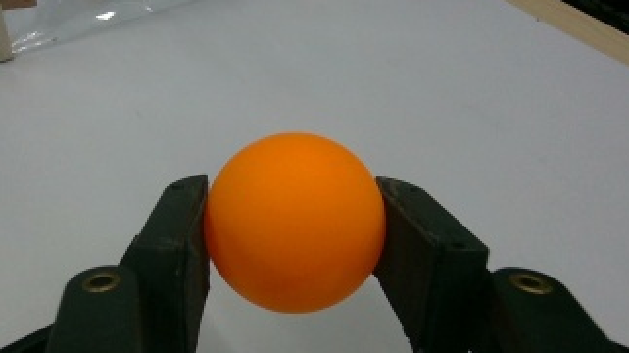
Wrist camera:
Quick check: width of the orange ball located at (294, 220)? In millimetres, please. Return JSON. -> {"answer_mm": 35}
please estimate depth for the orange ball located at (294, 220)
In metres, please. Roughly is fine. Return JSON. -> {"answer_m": 0.07}
